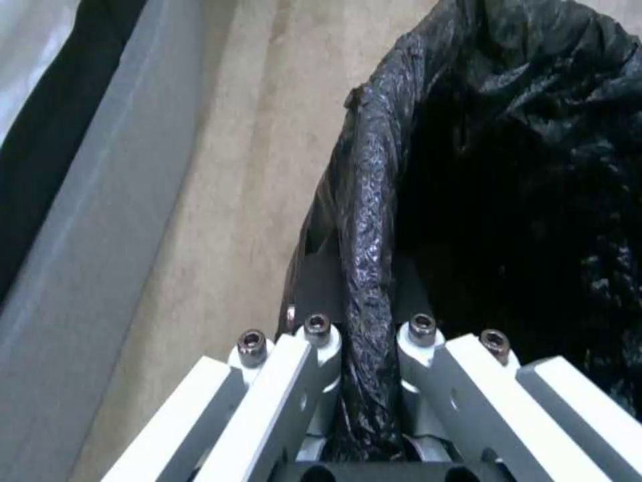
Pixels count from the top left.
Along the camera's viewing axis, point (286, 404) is 7 cm out.
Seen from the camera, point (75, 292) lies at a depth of 41 cm.
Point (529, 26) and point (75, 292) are 50 cm apart.
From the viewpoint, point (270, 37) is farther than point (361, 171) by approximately 72 cm.
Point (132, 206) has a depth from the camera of 51 cm.
